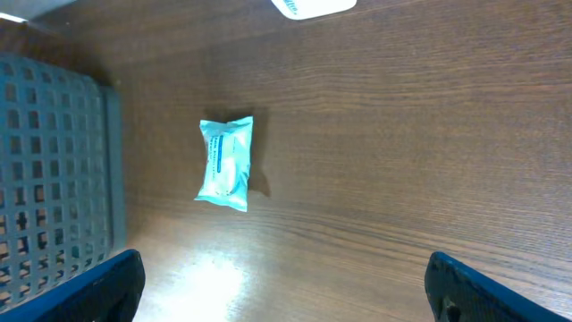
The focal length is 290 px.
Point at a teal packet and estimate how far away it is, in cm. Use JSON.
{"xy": [227, 137], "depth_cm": 37.9}
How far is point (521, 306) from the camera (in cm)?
6.1
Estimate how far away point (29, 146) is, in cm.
41.9
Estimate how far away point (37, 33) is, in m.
0.70
